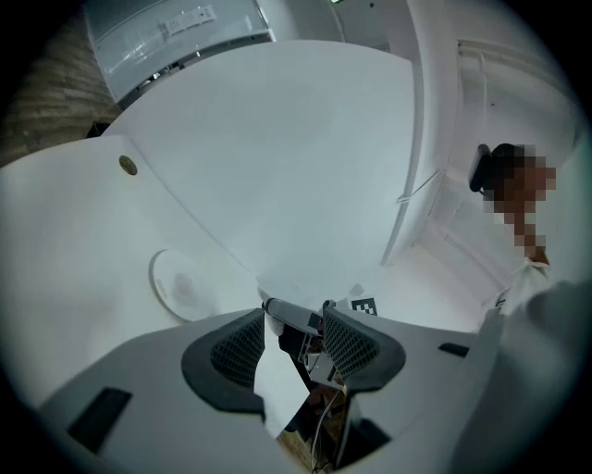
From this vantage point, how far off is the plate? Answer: 242 millimeters
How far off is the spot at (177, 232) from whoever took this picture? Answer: 317 millimeters
